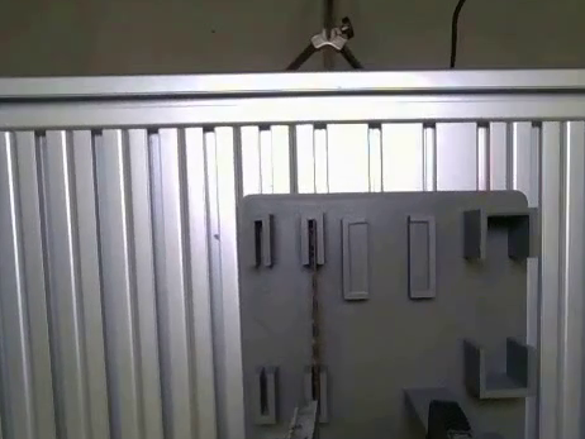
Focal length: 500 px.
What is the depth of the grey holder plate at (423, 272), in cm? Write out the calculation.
True size: about 20.6 cm
Edge pixels: (242, 340), (525, 335)
Size in pixels = sqrt((525 - 242)^2 + (340 - 335)^2) = 283 px
Depth = focal length * true size / size in pixels = 500 * 20.6 / 283 = 36.4 cm
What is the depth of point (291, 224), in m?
0.35
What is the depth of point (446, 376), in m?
0.37
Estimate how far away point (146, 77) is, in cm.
34.9
